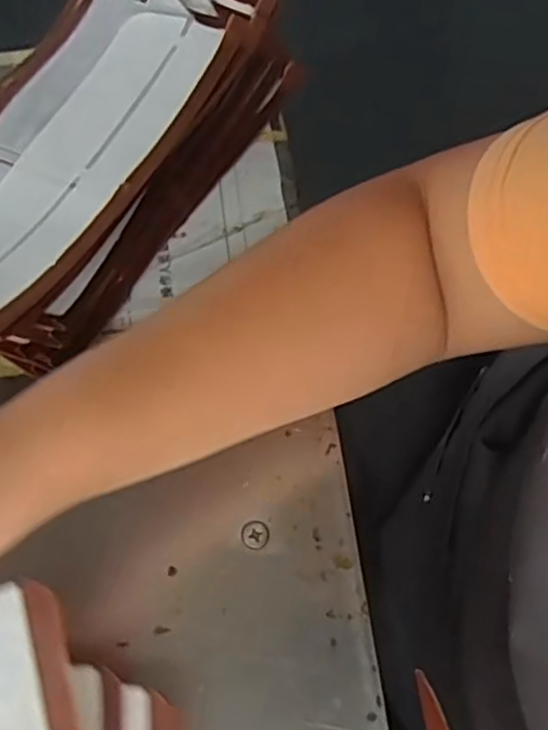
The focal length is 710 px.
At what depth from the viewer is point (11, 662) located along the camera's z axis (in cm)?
23.4

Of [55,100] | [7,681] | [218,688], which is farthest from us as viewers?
[55,100]

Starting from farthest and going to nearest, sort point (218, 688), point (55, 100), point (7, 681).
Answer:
1. point (55, 100)
2. point (218, 688)
3. point (7, 681)

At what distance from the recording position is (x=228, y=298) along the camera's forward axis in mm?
268

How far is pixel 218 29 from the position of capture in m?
0.382

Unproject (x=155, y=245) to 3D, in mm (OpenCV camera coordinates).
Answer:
(-63, -63, 374)

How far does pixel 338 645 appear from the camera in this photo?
29.2 centimetres

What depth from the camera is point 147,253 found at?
14.65 inches

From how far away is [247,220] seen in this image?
0.383m

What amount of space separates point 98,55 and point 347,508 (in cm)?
27.5

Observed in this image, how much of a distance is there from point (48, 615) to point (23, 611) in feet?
0.033

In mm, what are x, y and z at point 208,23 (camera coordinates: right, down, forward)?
(-36, -185, 386)

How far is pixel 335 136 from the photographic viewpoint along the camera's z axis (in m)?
2.041

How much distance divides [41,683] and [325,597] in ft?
0.390

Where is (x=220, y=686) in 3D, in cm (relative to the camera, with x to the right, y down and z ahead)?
(-2.2, 13.1, 28.7)

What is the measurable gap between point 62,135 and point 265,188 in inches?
4.34

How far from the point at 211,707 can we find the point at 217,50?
0.320m

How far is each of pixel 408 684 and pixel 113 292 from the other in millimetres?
275

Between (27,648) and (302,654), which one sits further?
(302,654)

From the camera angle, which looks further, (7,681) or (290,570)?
(290,570)

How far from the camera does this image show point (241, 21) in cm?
38.1

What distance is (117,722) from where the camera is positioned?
10.64 inches
